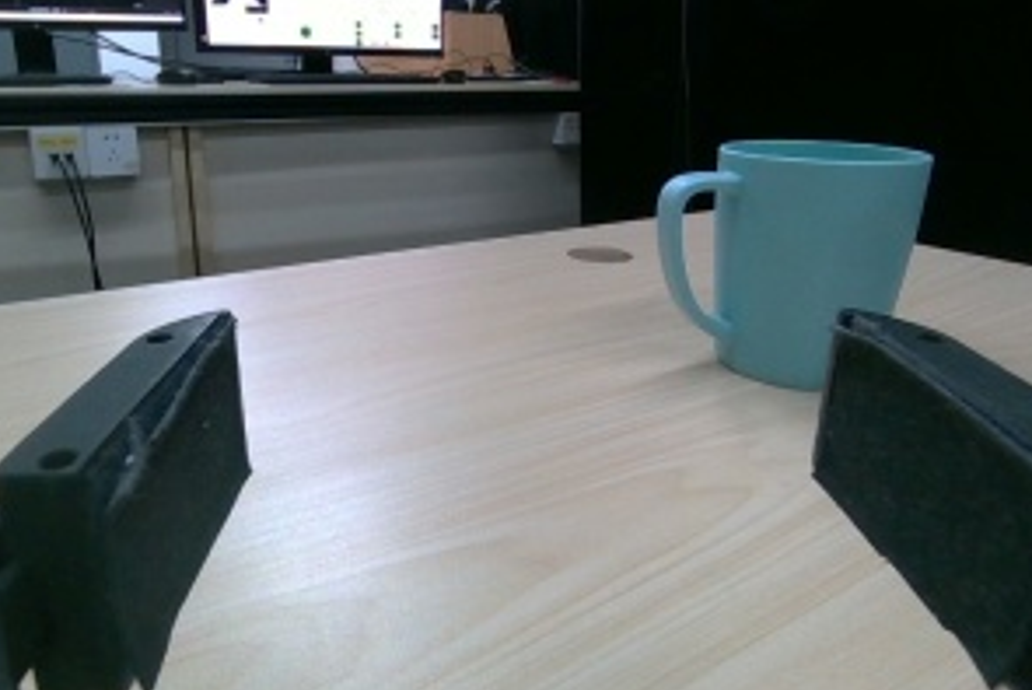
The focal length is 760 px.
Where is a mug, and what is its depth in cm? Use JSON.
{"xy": [816, 197], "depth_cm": 30.3}
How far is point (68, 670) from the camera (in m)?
0.067
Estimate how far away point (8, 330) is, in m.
0.401
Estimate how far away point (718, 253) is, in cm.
34.6
